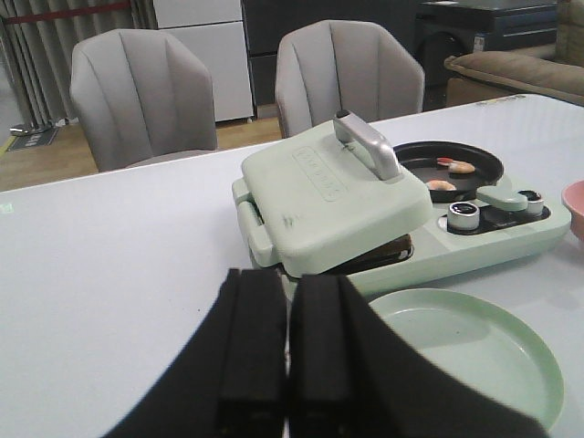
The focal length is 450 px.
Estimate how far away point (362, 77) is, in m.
1.454
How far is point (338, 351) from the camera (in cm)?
8.6
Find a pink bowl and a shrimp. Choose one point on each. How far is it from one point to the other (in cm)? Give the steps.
Pink bowl: at (568, 198), depth ≈ 55.5 cm
Shrimp: at (454, 166), depth ≈ 64.2 cm
Difference across the image ≈ 11.7 cm
Depth difference = 64.2 - 55.5 = 8.7 cm
Total distance = √(difference across the image² + depth difference²) = √(11.7² + 8.7²) = 14.6 cm
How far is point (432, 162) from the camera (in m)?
0.674
